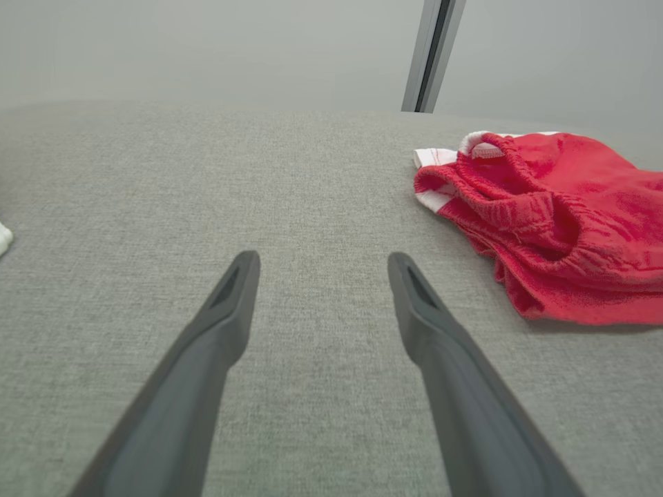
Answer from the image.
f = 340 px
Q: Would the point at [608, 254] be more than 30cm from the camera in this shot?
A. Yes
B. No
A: B. No
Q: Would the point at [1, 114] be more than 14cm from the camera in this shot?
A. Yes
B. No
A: A. Yes
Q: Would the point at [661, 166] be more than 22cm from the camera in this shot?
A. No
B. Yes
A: B. Yes
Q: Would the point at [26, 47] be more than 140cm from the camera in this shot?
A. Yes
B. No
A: B. No
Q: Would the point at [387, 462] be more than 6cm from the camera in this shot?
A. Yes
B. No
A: A. Yes
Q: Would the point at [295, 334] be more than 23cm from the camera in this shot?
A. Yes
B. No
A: B. No
